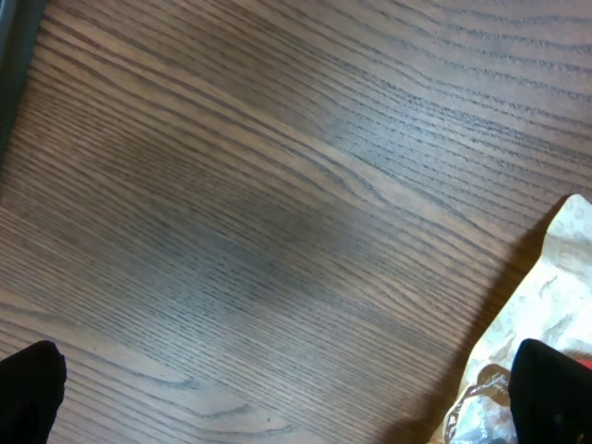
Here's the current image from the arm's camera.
L/R offset from the jaws to the beige bag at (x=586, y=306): Right by 15.0 cm
axial distance tip to the beige bag: 8.3 cm
